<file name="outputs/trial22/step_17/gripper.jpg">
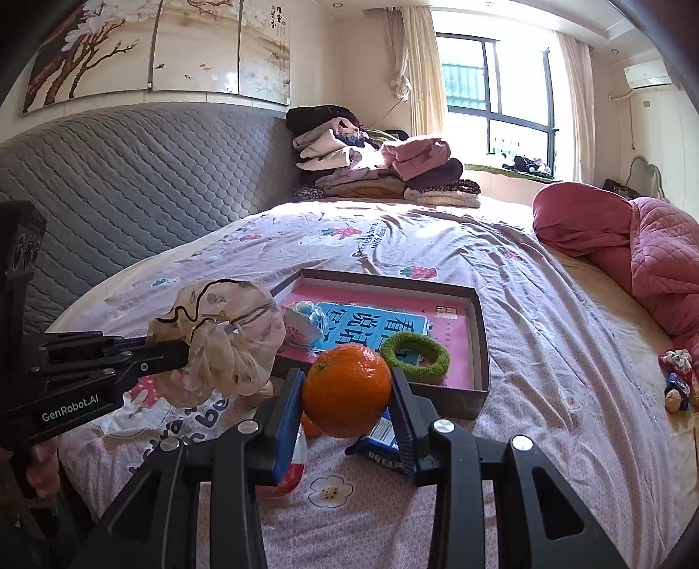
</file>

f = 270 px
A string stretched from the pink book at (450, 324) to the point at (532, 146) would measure 362.1 centimeters.
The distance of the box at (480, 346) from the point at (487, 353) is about 3.0 centimeters.
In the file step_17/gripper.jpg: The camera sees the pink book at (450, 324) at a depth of 35.1 centimeters.
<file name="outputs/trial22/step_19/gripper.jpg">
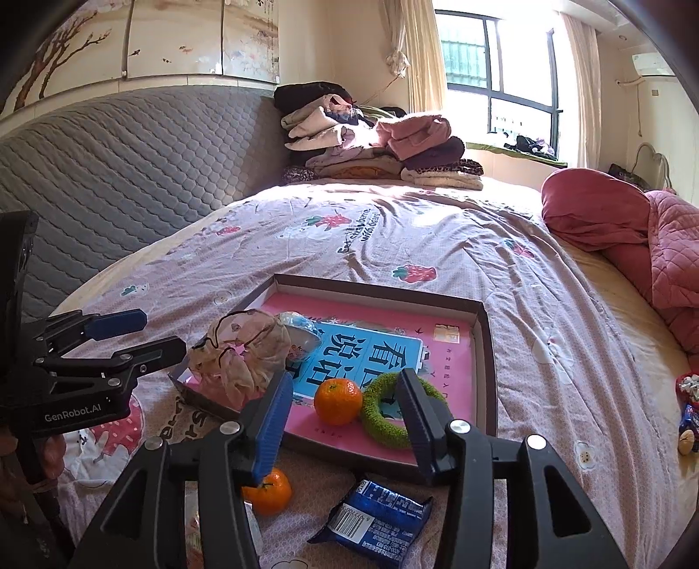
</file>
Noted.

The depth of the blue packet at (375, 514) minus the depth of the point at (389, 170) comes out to -100.1 centimeters.
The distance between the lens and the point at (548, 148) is 198.3 centimeters.
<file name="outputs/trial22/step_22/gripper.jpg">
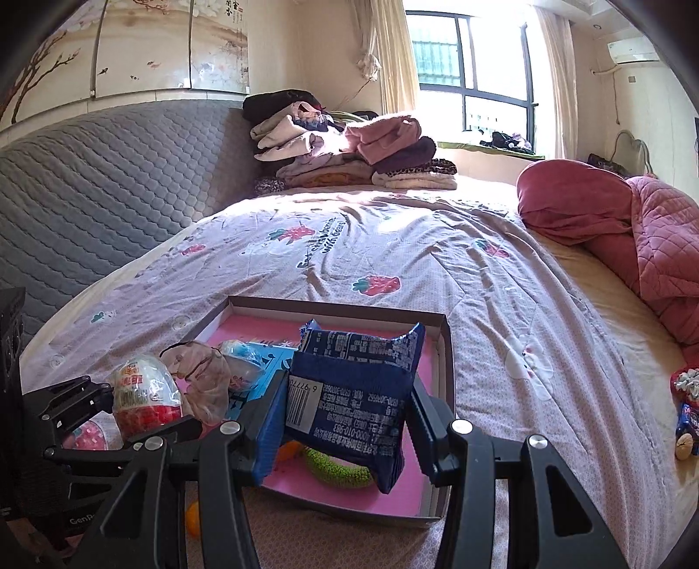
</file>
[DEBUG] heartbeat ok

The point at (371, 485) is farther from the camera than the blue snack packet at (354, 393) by 7.0 centimeters.
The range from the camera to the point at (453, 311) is 34.1 centimeters.
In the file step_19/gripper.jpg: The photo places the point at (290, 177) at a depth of 122.5 centimeters.
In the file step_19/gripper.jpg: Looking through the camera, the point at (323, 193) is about 85.4 centimeters away.
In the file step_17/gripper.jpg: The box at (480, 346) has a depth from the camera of 27.9 centimeters.
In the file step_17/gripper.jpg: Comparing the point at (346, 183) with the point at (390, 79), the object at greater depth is the point at (390, 79).
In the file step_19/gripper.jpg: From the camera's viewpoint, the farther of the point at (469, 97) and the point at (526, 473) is the point at (469, 97).
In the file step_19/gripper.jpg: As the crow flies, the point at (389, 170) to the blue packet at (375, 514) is 127.0 centimeters.
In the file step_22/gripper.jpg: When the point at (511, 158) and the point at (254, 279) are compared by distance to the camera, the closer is the point at (254, 279).
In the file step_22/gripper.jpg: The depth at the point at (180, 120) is 74.5 centimeters.
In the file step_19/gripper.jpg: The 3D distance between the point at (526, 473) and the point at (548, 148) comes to 347.4 centimeters.
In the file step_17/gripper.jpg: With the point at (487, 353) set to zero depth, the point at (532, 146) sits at 208.9 centimeters.
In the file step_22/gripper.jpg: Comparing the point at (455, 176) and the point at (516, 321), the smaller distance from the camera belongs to the point at (516, 321).
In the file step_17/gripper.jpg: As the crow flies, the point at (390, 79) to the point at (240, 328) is 304.3 centimeters.
